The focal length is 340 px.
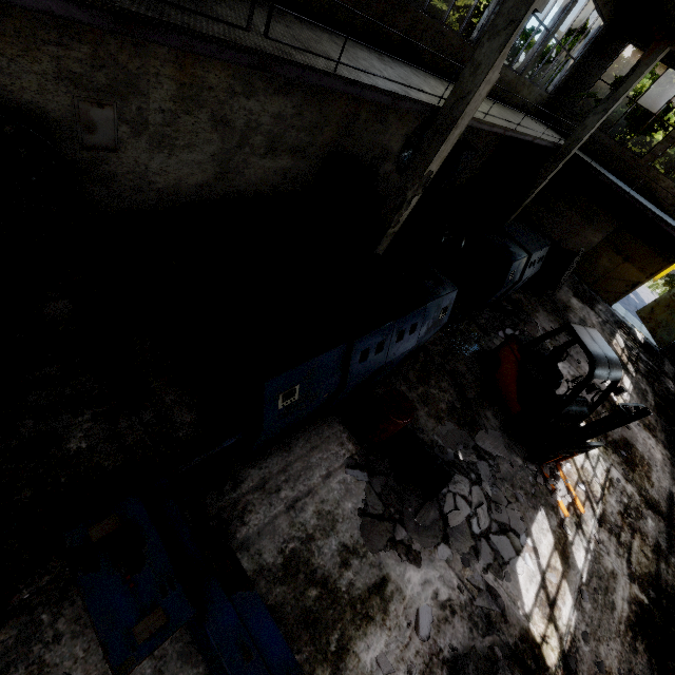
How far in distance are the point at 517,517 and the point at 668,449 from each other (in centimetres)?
802

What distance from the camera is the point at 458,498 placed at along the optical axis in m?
5.91

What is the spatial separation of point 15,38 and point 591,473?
13.2 meters

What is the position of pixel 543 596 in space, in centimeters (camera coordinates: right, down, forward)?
(352, 442, 576)

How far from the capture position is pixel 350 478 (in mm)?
5570

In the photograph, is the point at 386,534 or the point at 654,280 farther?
the point at 654,280

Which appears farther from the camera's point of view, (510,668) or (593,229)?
(593,229)

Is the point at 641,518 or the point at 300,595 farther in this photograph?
the point at 641,518

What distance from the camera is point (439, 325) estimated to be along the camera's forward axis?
24.6 feet

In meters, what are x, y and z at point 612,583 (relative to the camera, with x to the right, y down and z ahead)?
(5.32, 4.77, 6.54)

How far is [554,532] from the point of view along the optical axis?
6.70 metres

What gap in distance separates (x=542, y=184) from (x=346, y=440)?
14399 mm

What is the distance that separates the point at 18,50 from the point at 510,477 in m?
10.6

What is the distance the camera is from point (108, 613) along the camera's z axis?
7.77ft

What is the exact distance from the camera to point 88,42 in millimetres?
4723

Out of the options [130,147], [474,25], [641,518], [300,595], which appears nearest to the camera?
[300,595]

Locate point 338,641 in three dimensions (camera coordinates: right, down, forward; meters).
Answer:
(0.01, 3.79, 4.20)

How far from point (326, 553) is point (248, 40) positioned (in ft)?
21.4

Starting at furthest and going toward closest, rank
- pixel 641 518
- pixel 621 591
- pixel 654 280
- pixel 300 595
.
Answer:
pixel 654 280 > pixel 641 518 > pixel 621 591 > pixel 300 595

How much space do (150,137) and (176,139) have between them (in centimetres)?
48

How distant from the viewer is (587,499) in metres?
7.68

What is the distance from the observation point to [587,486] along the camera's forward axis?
7945 mm

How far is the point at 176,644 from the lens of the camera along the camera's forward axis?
361 cm
